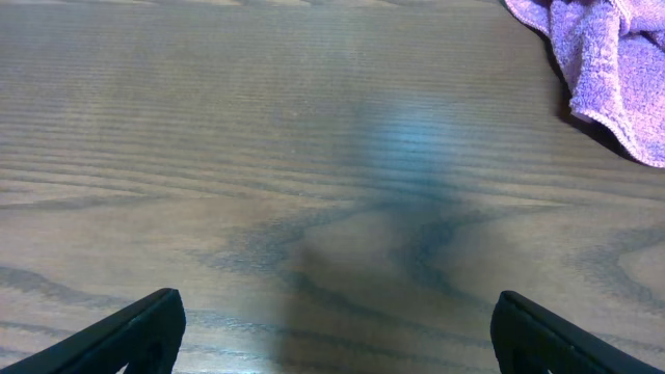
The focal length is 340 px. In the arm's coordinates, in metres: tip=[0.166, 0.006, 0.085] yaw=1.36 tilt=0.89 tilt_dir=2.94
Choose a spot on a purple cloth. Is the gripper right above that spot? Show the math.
Purple cloth: at (606, 32)
Where the gripper would land: (335, 325)
Error right in the image: about 0.186 m
Error up in the image: about 0.186 m
Image right, in the arm's axes = (cos(yaw), sin(yaw)) = (cos(1.36), sin(1.36)) = (0.209, 0.978)
Image up, in the arm's axes = (-sin(yaw), cos(yaw)) = (-0.978, 0.209)
Move = error right * image right + error up * image up = 0.186 * (0.209, 0.978) + 0.186 * (-0.978, 0.209) = (-0.143, 0.221) m
New position = tip + move = (0.166, 0.006) + (-0.143, 0.221) = (0.023, 0.227) m
Length of the move = sqrt((-0.143)^2 + 0.221^2) = 0.263 m
Lined up (within 0.02 m)? 0.263 >= 0.02, so no
